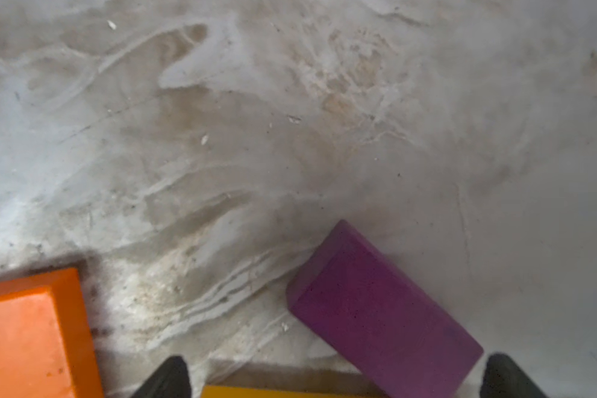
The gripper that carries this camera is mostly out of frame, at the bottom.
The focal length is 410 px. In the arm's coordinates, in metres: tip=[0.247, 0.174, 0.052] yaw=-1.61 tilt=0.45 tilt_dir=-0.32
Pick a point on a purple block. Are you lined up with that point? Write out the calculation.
Purple block: pixel (353, 297)
Where the gripper would land: (330, 328)
Gap right in the picture ≈ 0.007 m
Gap up in the picture ≈ 0.007 m
Picture right, in the arm's axes = (cos(yaw), sin(yaw)) = (cos(-1.61), sin(-1.61)) = (-0.039, -0.999)
Picture up, in the arm's axes = (-sin(yaw), cos(yaw)) = (0.999, -0.039)
Move = gap right × picture right + gap up × picture up = 0.007 × (-0.039, -0.999) + 0.007 × (0.999, -0.039) = (0.007, -0.007) m
Target = tip + move = (0.247, 0.174) + (0.007, -0.007) = (0.254, 0.167) m
Distance to move = √(0.007² + (-0.007)²) = 0.010 m
Lined up (within 0.02 m)? 0.010 < 0.02, so yes
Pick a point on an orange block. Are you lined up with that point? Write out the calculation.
Orange block: pixel (15, 330)
Where the gripper would land: (330, 328)
Gap right in the picture ≈ -0.083 m
Gap up in the picture ≈ 0.004 m
Picture right, in the arm's axes = (cos(yaw), sin(yaw)) = (cos(-1.61), sin(-1.61)) = (-0.039, -0.999)
Picture up, in the arm's axes = (-sin(yaw), cos(yaw)) = (0.999, -0.039)
Move = gap right × picture right + gap up × picture up = -0.083 × (-0.039, -0.999) + 0.004 × (0.999, -0.039) = (0.007, 0.083) m
Target = tip + move = (0.247, 0.174) + (0.007, 0.083) = (0.254, 0.257) m
Distance to move = √(0.007² + 0.083²) = 0.083 m
Lined up (within 0.02 m)? 0.083 ≥ 0.02, so no
